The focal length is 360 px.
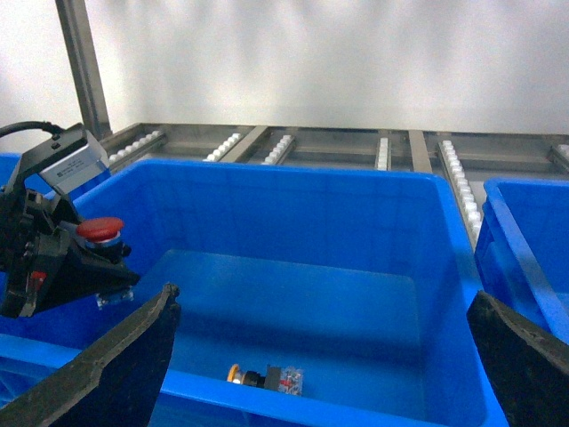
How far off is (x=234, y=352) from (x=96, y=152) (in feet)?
0.903

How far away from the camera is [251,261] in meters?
0.557

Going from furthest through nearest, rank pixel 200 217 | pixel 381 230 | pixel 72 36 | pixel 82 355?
pixel 72 36 → pixel 200 217 → pixel 381 230 → pixel 82 355

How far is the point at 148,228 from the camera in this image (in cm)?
54.0

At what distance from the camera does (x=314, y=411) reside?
19.1 cm

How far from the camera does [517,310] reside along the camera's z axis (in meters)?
0.277

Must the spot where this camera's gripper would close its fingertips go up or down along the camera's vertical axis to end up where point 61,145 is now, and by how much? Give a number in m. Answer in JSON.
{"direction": "up", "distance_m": 0.077}

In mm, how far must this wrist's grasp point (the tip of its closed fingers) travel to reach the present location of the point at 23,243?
243

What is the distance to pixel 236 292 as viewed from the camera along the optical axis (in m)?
0.509

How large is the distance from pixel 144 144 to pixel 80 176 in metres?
0.945

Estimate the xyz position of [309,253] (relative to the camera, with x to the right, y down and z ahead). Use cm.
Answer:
(3.0, 4.9, 53.2)

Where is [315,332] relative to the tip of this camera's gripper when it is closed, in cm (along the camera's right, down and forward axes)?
(2.3, 11.5, 34.3)

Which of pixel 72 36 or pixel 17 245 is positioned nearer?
pixel 17 245

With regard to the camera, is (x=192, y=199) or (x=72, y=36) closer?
(x=192, y=199)

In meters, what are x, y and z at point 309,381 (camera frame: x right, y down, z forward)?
(0.022, 0.174, 0.387)

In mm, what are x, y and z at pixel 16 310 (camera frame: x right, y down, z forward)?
(-193, 64, 253)

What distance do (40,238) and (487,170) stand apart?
3.395ft

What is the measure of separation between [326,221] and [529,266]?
25.2cm

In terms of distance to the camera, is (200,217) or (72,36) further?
(72,36)

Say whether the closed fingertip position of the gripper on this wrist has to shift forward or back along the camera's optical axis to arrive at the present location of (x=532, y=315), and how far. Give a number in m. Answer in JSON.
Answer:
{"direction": "forward", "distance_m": 0.165}

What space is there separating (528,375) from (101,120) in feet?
4.095

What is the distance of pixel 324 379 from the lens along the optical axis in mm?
388

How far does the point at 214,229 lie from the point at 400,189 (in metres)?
0.281

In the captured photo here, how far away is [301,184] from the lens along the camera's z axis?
0.472 m

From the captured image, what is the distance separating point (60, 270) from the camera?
269 millimetres

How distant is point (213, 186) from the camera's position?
1.667 feet

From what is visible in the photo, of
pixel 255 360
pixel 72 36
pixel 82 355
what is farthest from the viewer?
pixel 72 36
